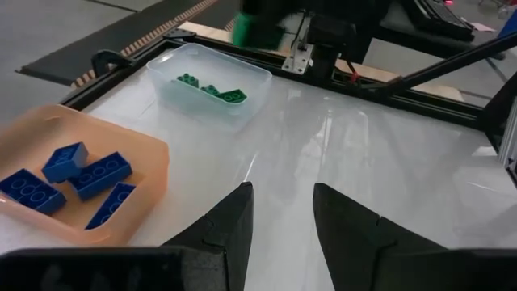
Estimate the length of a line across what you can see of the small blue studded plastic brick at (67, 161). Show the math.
Real size ≈ 5.3 cm
Edge pixels: (43, 172), (87, 154)
Size in pixels = sqrt((87 - 43)^2 + (172 - 154)^2) = 48 px
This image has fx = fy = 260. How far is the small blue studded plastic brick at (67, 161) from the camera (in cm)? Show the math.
Distance from the camera = focal length * real size / size in pixels = 260 * 5.3 / 48 = 28.7 cm
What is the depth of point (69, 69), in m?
1.97
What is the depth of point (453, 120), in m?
0.54
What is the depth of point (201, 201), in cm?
33.4
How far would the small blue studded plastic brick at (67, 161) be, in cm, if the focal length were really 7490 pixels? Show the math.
Distance from the camera = focal length * real size / size in pixels = 7490 * 5.3 / 48 = 827.0 cm
